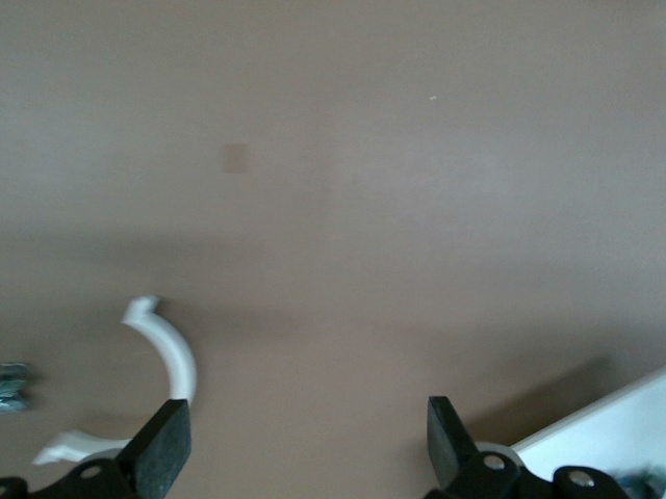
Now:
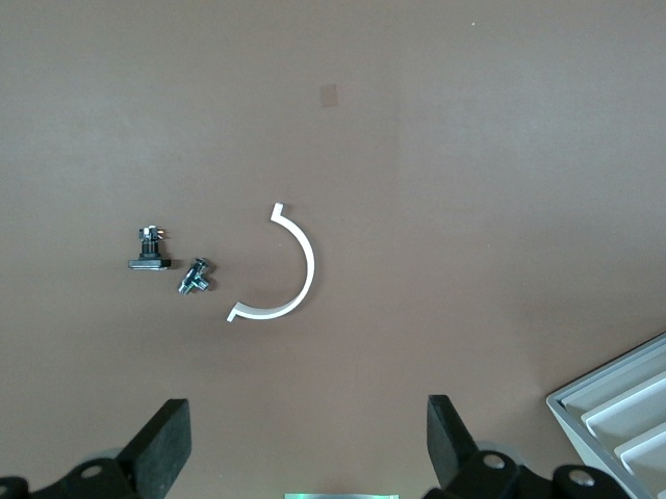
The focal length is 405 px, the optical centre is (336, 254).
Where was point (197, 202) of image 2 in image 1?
[18, 281]
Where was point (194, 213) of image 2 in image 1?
[11, 297]
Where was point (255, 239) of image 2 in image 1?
[105, 342]
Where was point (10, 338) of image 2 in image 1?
out of view
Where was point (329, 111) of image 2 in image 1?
[232, 179]
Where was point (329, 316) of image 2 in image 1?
[204, 455]
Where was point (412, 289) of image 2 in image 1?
[322, 425]
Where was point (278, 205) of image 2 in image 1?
[147, 298]
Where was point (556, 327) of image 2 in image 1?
hidden
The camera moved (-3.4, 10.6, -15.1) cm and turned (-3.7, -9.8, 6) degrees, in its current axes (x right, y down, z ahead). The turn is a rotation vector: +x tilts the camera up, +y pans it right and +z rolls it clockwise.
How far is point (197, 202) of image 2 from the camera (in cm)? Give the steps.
Same point in image 1: (18, 281)
Lens distortion: small
Corrected for the turn = (18, 281) rotated by (3.7, 9.8, -6) degrees = (121, 279)
Disparity in y = 279 - 202 = 77 px
Pixels from centre = 279 - 254 = 25 px
Depth = (focal length * move down - pixels from centre * move ahead) / disparity = (405 * 10.6 - 25 * (-15.1)) / 77 = (4293 - (-377.5)) / 77 = 4670.5 / 77 = 60.7 cm
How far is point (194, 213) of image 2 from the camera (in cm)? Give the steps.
Same point in image 1: (11, 297)
Lens distortion: small
Corrected for the turn = (11, 297) rotated by (3.7, 9.8, -6) degrees = (118, 294)
Disparity in y = 294 - 213 = 81 px
Pixels from centre = 294 - 254 = 40 px
Depth = (focal length * move down - pixels from centre * move ahead) / disparity = (405 * 10.6 - 40 * (-15.1)) / 81 = (4293 - (-604)) / 81 = 4897 / 81 = 60.5 cm
